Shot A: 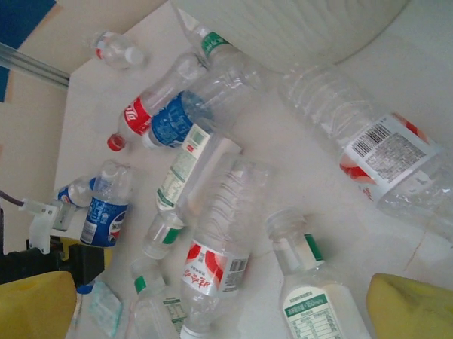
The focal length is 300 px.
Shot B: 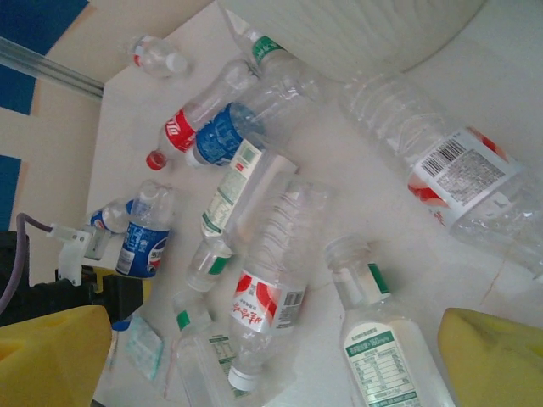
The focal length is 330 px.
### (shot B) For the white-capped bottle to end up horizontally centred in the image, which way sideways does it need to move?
left

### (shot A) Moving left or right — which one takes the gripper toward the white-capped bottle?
right

